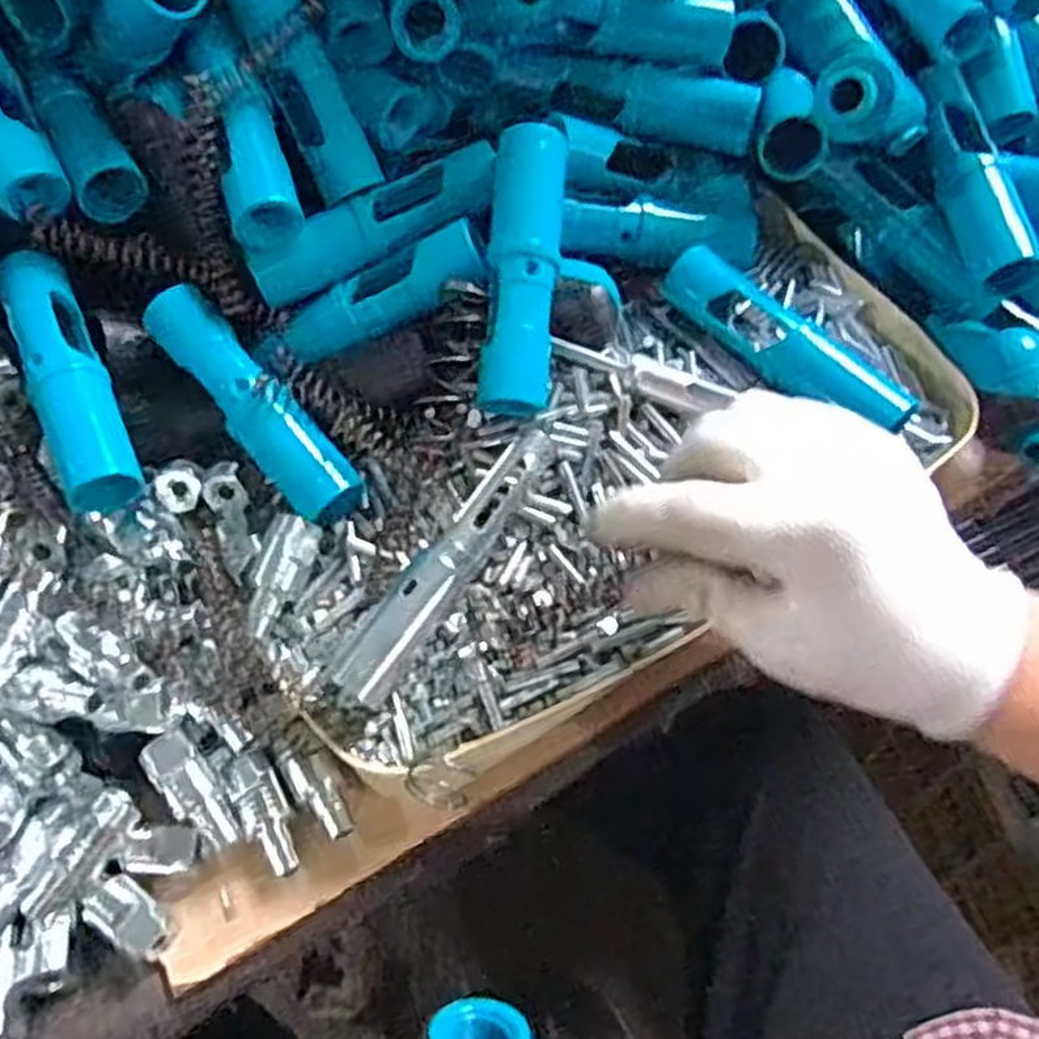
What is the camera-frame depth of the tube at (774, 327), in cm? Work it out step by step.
Opposite edges: (670, 268), (898, 431)
Actual size parallel to the image plane ≈ 12.0 cm
Size in pixels = √((898 − 670)² + (431 − 268)²) = 280 px
Focal length ≈ 920 px
Distance = focal length × actual size ÷ size in pixels = 920 × 12.0 ÷ 280 = 39.4 cm
